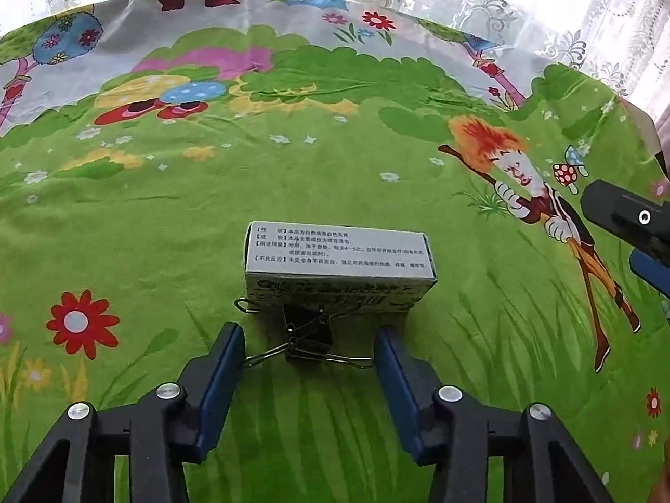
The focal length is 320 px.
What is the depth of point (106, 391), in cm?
10.2
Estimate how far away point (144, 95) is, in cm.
22.7
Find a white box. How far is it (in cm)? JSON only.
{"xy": [309, 265], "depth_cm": 11.2}
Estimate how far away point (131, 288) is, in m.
0.131
